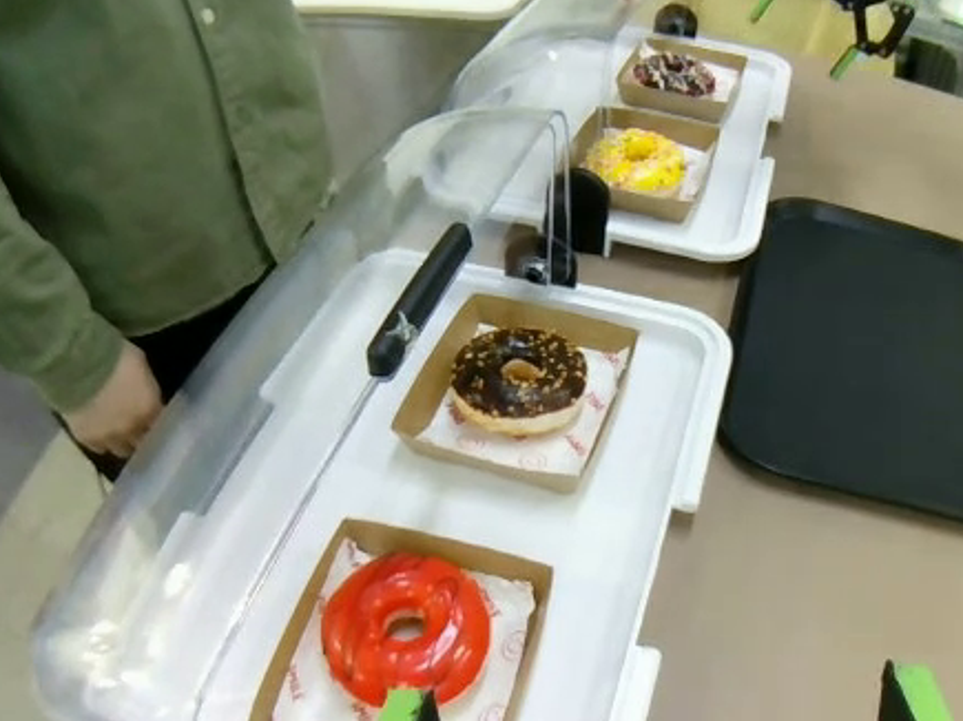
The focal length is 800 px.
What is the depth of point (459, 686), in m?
0.40
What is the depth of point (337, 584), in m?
0.44
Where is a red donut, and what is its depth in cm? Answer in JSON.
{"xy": [401, 587], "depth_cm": 42.1}
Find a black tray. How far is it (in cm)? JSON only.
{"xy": [882, 385], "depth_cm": 60.0}
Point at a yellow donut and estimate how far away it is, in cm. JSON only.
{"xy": [636, 160], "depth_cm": 72.4}
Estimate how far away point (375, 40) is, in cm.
112.8
